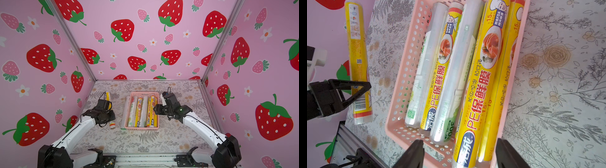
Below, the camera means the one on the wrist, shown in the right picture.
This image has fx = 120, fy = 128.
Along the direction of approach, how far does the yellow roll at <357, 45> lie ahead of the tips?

0.251 m

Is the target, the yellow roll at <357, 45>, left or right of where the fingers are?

left

